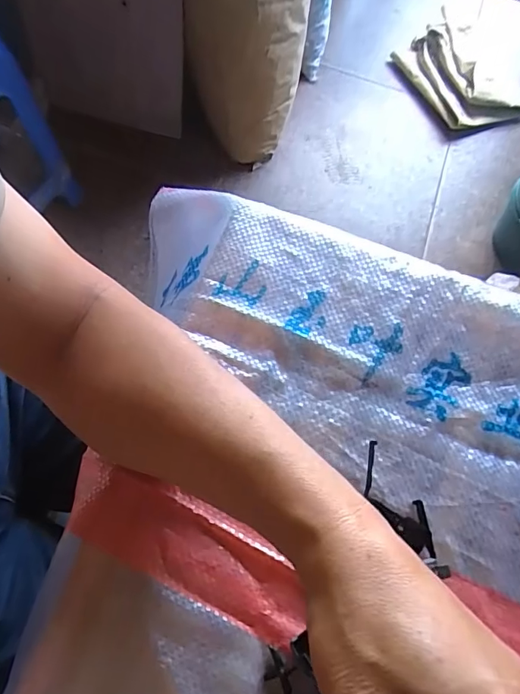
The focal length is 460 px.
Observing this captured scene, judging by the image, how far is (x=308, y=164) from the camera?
1.40 m

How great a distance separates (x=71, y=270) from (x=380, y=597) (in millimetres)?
224

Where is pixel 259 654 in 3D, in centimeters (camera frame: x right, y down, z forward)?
(-0.3, 18.9, 27.3)

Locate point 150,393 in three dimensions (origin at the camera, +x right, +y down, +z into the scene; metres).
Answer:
(-0.061, 0.026, 0.239)

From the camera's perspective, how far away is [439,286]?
38.6cm

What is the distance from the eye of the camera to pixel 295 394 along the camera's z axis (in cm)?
33.7

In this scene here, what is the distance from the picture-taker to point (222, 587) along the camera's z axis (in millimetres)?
282

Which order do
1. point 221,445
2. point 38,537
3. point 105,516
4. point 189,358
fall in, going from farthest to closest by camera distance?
point 38,537, point 105,516, point 189,358, point 221,445

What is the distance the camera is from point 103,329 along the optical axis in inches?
9.94

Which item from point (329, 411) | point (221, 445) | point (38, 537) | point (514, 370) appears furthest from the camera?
point (38, 537)

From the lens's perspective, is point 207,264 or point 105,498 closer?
point 105,498

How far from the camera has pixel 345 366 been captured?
346 millimetres

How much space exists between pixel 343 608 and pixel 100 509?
6.99 inches

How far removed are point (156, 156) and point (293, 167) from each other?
40.5 cm

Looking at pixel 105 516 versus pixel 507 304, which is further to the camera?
pixel 507 304

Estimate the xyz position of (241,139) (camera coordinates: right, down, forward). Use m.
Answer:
(-0.066, -0.562, 1.282)

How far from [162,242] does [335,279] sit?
0.18 m

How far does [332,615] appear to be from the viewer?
6.86 inches

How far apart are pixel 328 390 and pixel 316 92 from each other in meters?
1.47

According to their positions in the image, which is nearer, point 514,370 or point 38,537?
point 514,370

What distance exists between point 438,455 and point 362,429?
0.06 meters

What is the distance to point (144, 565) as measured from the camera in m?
0.28

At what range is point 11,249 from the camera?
0.728 ft
